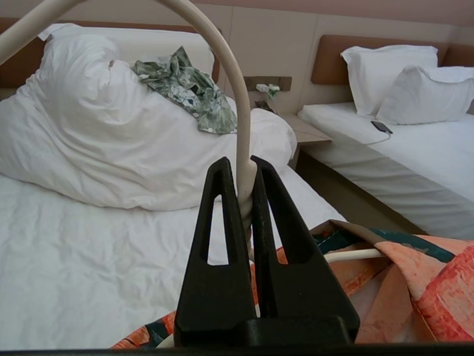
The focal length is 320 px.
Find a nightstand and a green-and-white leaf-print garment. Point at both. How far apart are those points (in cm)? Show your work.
Nightstand: at (305, 130), depth: about 188.2 cm
Green-and-white leaf-print garment: at (186, 89), depth: about 98.7 cm
Gap in the image plane: about 62.5 cm
Depth gap = 188.2 - 98.7 = 89.5 cm
Total distance = sqrt(gap in the image plane^2 + depth gap^2) = sqrt(62.5^2 + 89.5^2) = 109.2 cm
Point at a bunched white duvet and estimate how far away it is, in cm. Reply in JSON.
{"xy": [102, 133], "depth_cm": 92.0}
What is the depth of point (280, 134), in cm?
124.4
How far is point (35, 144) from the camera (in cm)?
97.3
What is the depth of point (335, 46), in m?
1.967
